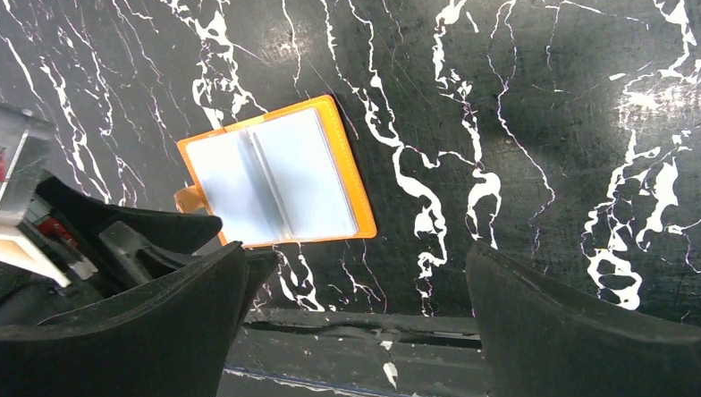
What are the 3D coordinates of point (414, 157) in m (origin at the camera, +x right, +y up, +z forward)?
(0.040, 0.026, 0.244)

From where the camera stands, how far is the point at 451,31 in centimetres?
20.4

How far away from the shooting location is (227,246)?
13.9 cm

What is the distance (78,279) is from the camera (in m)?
0.167

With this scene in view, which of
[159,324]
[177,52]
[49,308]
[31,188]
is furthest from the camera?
[177,52]

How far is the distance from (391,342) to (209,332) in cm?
24.5

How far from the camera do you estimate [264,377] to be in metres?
0.434

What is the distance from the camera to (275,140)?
0.275 metres

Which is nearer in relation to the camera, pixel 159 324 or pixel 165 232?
pixel 159 324

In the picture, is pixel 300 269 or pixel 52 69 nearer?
pixel 300 269

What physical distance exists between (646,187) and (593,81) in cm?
6.2

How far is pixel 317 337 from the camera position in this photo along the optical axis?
0.369 m

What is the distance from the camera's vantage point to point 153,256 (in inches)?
6.81

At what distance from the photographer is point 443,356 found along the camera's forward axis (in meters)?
0.309

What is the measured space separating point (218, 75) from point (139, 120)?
11.2cm

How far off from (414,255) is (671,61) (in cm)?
17.8

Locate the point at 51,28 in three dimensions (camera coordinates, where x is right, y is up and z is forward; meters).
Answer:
(-0.267, 0.152, 0.350)

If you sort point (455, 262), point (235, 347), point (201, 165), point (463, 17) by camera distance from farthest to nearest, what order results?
point (235, 347) → point (201, 165) → point (455, 262) → point (463, 17)

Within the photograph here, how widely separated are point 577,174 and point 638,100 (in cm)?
4.5

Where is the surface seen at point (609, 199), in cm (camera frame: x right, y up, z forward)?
(13.9, -0.1, 20.3)

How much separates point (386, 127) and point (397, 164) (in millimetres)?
25

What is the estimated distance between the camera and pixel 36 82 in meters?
0.396

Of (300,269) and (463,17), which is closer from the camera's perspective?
(463,17)
